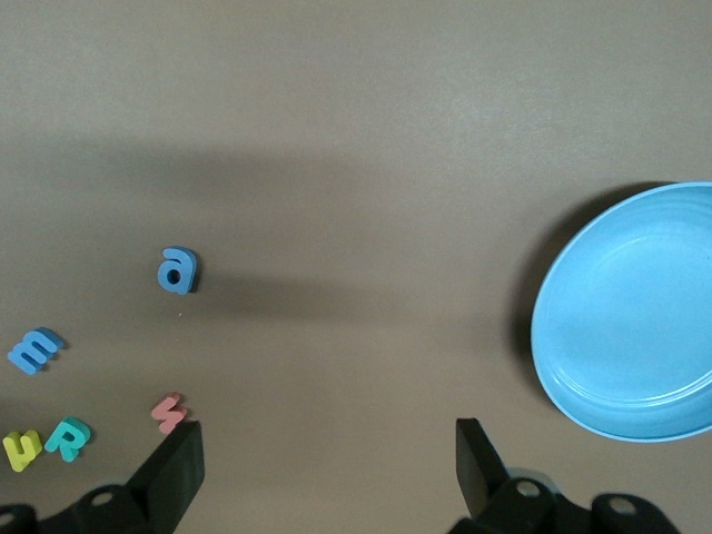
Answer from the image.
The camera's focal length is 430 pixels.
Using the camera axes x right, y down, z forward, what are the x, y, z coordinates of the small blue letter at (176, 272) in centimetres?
(-13.4, 0.2, 31.7)
